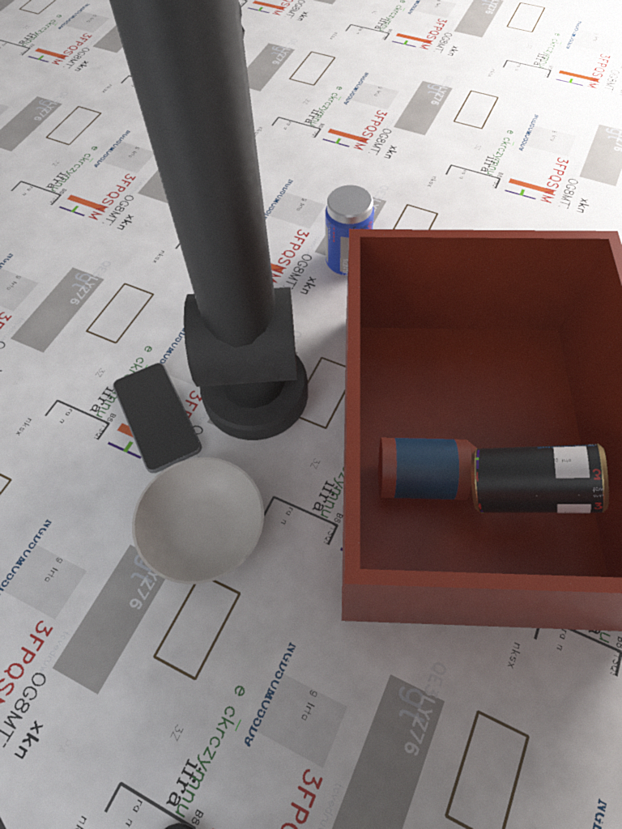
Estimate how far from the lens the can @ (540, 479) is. roughly 55.9 cm
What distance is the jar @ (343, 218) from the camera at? roughly 76.6 cm
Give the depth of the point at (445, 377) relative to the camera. roughly 76.9 cm
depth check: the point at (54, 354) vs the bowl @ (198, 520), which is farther the point at (54, 354)
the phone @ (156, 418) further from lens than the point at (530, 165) no
